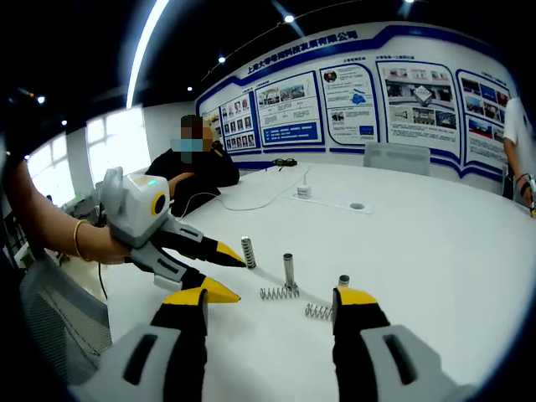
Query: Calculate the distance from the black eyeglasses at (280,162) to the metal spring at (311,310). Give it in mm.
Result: 1032
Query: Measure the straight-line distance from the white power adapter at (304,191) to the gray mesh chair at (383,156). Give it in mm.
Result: 709
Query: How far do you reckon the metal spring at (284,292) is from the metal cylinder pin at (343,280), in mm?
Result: 95
